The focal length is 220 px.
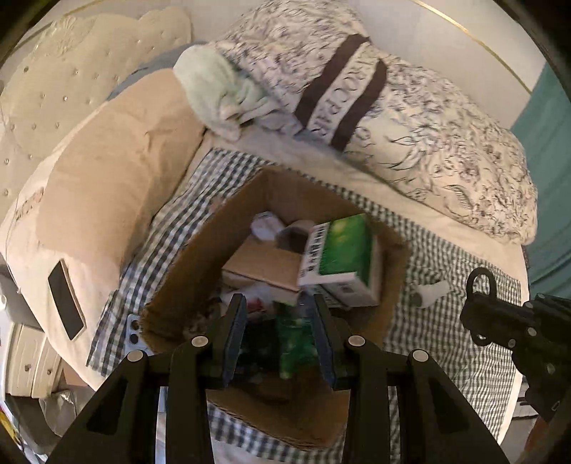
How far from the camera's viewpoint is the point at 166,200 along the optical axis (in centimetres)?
38.1

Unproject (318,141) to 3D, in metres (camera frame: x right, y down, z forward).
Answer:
(0.101, -0.265, 0.531)

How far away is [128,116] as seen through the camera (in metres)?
0.326

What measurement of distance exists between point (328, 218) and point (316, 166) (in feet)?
0.772

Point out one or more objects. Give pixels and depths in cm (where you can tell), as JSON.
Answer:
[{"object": "beige pillow", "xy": [118, 171], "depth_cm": 28.8}, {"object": "green-and-white carton", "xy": [339, 255], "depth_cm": 24.4}, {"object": "pale green towel", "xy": [218, 96], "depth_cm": 41.2}, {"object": "open cardboard box", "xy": [200, 257], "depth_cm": 23.8}, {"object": "floral duvet", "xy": [410, 118], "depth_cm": 35.3}, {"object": "phone", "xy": [66, 300]}]

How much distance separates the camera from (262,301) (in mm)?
270

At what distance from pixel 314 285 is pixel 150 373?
20.8 centimetres

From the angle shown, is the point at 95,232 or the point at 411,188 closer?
the point at 95,232

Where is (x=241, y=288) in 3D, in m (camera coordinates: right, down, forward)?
(-0.050, 0.061, 0.278)

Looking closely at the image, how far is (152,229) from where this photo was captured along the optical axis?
0.353 meters

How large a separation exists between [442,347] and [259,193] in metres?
0.467

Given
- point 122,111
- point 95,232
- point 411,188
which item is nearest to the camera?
point 95,232

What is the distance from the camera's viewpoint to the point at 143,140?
33.3 cm

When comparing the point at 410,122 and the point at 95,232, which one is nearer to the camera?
the point at 95,232

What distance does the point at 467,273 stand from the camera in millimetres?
407

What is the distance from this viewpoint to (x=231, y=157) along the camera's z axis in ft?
1.511

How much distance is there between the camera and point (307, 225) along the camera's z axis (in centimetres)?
32.0

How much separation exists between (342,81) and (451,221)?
46.4cm
